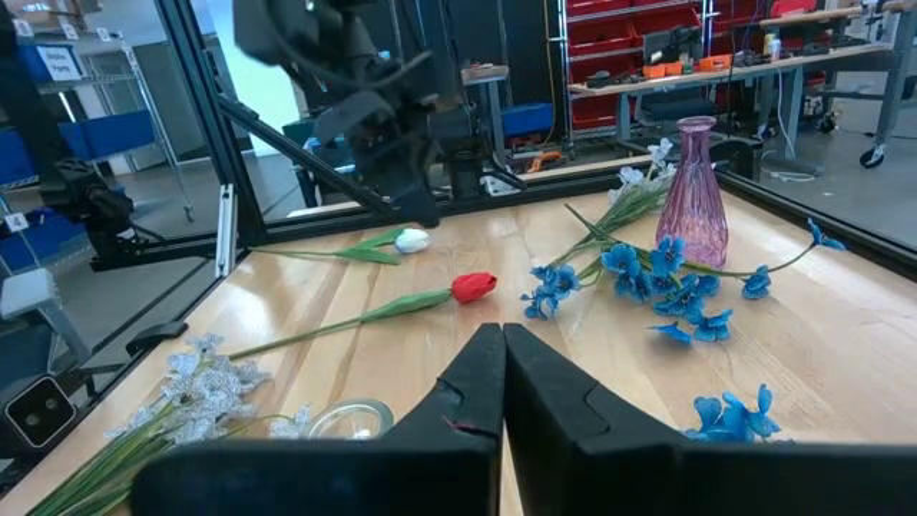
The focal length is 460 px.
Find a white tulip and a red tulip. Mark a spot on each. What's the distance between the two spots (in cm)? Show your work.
White tulip: at (411, 241), depth ≈ 63.1 cm
Red tulip: at (476, 284), depth ≈ 46.8 cm
Gap in the image plane ≈ 9.7 cm
Depth gap = 63.1 - 46.8 = 16.3 cm
Total distance = sqrt(gap in the image plane^2 + depth gap^2) = sqrt(9.7^2 + 16.3^2) = 19.0 cm
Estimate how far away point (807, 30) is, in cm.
350.3
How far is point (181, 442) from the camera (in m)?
0.312
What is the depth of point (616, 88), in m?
3.404
